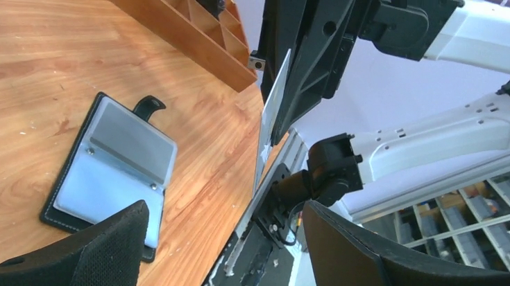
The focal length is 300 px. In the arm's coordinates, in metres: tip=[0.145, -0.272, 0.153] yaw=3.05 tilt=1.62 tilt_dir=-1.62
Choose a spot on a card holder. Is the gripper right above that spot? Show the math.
Card holder: at (96, 134)
Going straight down, the gripper lands at: (85, 285)
Error right in the picture ~ -0.043 m, after correcting for the viewing angle (in raw pixels, the point is right of the landing spot)
Error up in the picture ~ 0.123 m
Picture right, in the arm's axes = (cos(yaw), sin(yaw)) = (cos(3.05), sin(3.05)) = (-0.996, 0.091)
Picture up, in the arm's axes = (-sin(yaw), cos(yaw)) = (-0.091, -0.996)
Move = error right * picture right + error up * picture up = -0.043 * (-0.996, 0.091) + 0.123 * (-0.091, -0.996) = (0.032, -0.126) m
Target = tip + move = (0.145, -0.272) + (0.032, -0.126) = (0.177, -0.398) m
Distance to move = sqrt(0.032**2 + (-0.126)**2) = 0.130 m
Lined up (within 0.02 m)? 0.130 >= 0.02, so no
